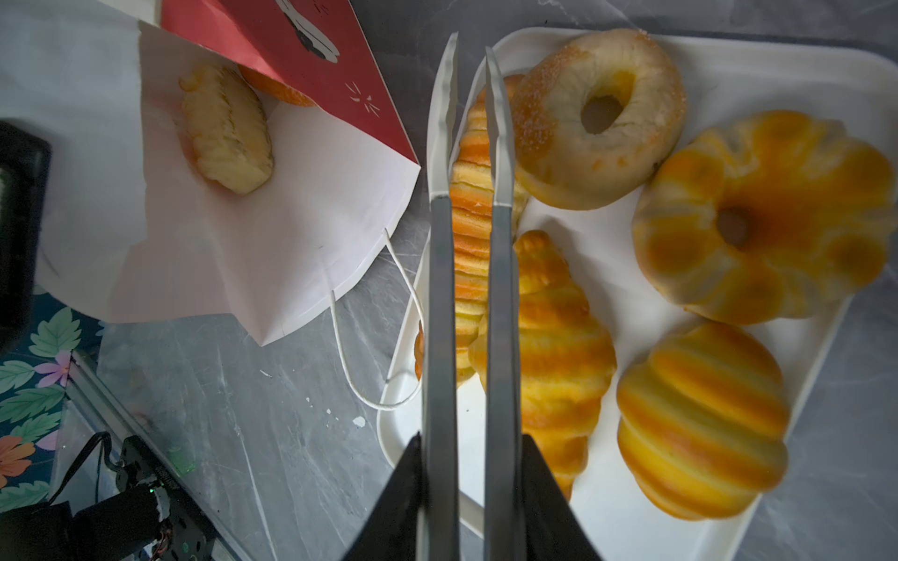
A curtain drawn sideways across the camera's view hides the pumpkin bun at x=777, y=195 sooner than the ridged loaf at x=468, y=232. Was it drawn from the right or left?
Right

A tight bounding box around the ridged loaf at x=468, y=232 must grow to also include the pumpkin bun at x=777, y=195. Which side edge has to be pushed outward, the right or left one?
Right

